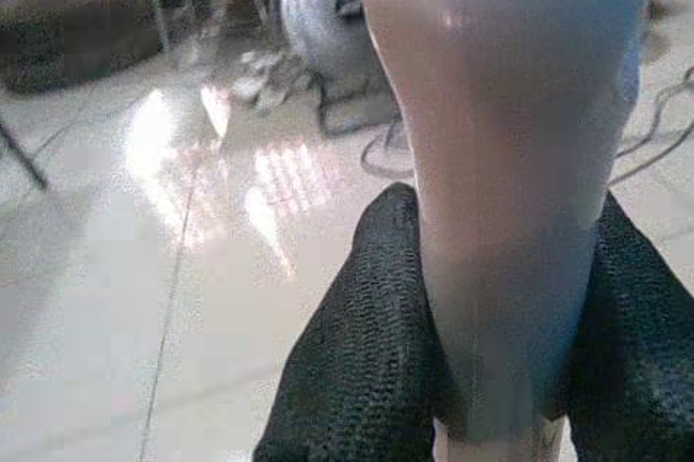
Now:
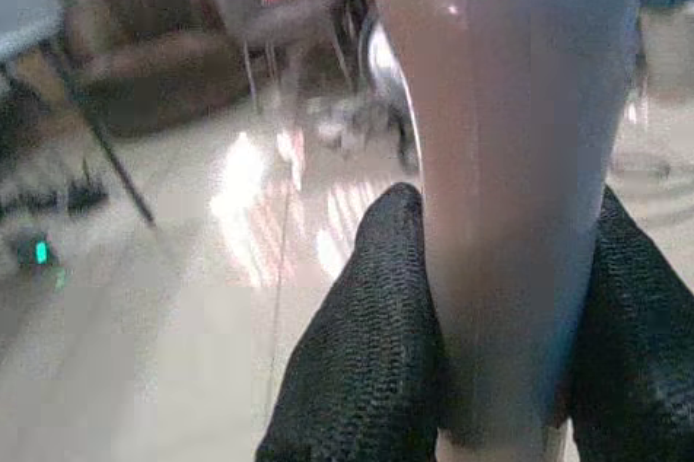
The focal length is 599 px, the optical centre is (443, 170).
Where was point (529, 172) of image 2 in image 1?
moved
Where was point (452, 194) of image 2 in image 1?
moved
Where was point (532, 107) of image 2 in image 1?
moved
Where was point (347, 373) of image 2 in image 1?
on the gripper
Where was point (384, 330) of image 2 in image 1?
on the gripper
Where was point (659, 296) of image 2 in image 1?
on the gripper
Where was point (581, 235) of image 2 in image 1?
on the gripper
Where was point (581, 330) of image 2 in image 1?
on the gripper
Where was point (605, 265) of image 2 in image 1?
on the gripper
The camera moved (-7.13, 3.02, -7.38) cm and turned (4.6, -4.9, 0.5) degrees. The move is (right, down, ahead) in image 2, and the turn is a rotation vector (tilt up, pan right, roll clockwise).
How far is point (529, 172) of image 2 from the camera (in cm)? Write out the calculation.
In image 1: it moved, so can't triangulate
Depth by eye: about 5.7 cm
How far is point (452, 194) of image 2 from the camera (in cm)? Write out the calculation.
In image 1: it moved, so can't triangulate
Depth by eye: about 5.9 cm
